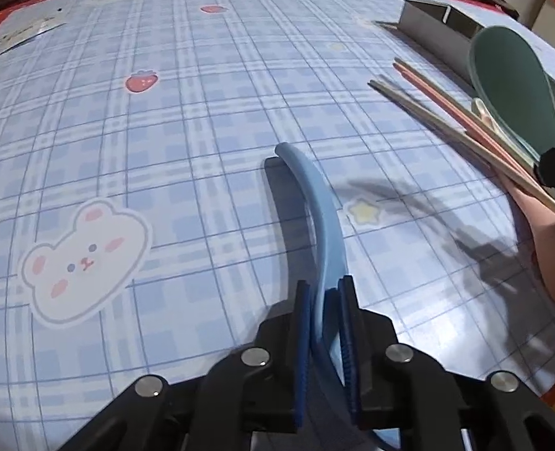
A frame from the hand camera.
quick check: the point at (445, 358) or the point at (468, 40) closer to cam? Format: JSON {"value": "point at (445, 358)"}
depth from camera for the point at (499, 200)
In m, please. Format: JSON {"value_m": 0.182}
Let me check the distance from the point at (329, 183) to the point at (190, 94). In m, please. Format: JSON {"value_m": 0.113}
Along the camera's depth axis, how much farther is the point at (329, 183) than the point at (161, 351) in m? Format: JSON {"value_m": 0.057}
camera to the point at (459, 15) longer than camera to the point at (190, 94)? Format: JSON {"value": true}
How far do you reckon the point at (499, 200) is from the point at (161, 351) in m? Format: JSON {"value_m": 0.205}
